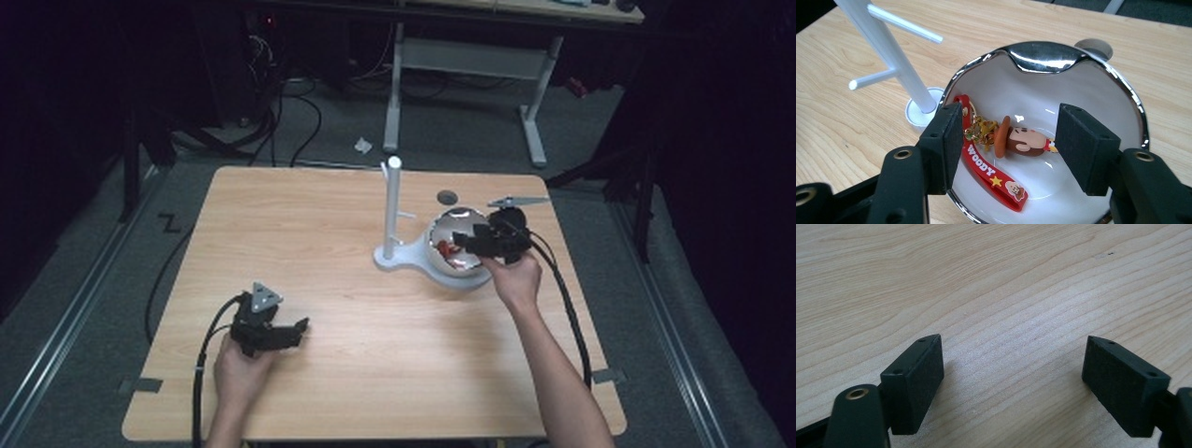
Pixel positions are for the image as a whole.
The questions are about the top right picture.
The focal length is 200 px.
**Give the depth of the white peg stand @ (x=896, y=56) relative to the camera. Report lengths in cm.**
Close to 17.4 centimeters.

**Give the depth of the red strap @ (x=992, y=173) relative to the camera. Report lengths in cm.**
Close to 16.7 centimeters.

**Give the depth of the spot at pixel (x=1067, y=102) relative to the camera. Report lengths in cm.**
Close to 16.9 centimeters.

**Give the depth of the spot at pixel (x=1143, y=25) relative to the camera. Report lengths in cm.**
Close to 27.9 centimeters.

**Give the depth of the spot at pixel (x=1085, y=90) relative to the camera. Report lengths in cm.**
Close to 14.7 centimeters.

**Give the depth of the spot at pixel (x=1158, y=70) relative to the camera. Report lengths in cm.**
Close to 23.8 centimeters.

